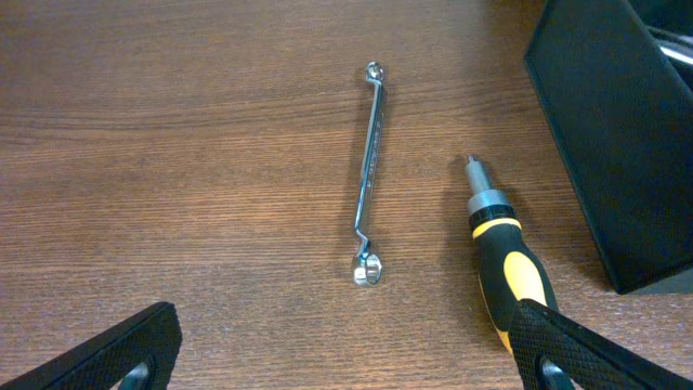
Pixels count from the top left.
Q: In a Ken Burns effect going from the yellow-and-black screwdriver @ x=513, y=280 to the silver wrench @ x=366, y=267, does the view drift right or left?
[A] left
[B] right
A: A
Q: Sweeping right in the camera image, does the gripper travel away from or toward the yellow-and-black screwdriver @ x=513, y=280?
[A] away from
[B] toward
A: B
